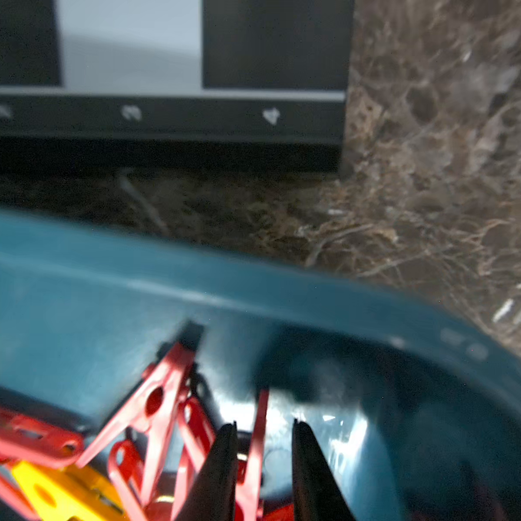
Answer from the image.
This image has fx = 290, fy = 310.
What move in the plane at right angles to the fingers makes the tool tip face the yellow clothespin at [67, 494] head-on? No need to be exact. Say it as you would aloud. -> Left: seven centimetres, then down: three centimetres
